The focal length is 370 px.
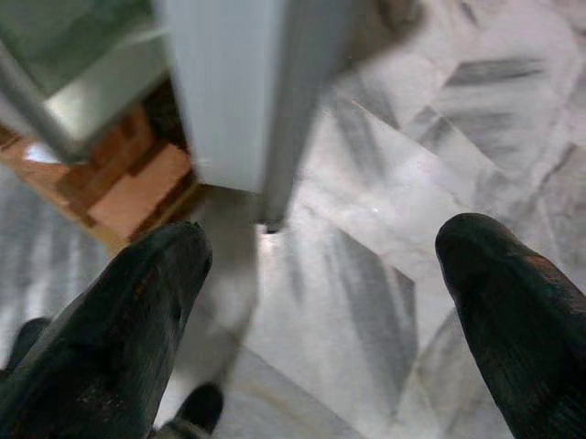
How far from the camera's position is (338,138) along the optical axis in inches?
34.54

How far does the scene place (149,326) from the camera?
6.8 centimetres

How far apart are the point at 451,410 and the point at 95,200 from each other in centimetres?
77.7

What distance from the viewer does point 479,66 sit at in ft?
3.372

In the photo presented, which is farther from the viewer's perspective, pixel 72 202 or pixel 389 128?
pixel 389 128

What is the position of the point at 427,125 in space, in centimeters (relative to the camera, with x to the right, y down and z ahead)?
(33.3, -22.8, 92.9)

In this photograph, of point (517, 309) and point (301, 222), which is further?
point (301, 222)

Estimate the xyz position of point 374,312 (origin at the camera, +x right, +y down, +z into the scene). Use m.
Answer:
(0.163, 0.196, 0.749)

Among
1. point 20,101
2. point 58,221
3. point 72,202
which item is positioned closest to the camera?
point 20,101

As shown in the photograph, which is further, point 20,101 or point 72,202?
point 72,202

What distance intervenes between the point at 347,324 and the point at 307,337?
0.085 metres

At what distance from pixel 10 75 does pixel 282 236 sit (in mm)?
521

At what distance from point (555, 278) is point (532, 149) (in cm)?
107.6

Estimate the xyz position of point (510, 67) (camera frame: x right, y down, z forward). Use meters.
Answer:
(0.615, -0.425, 1.048)

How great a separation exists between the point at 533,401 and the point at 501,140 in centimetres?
103.8

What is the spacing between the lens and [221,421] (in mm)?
639

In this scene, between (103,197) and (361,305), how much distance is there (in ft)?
1.755

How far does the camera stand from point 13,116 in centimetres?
44.0

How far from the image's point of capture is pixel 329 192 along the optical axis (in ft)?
2.712

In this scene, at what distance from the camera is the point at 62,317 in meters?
0.064

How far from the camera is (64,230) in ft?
2.327

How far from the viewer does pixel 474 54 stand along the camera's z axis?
1041mm

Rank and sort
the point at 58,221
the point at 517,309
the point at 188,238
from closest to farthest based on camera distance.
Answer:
the point at 517,309
the point at 188,238
the point at 58,221
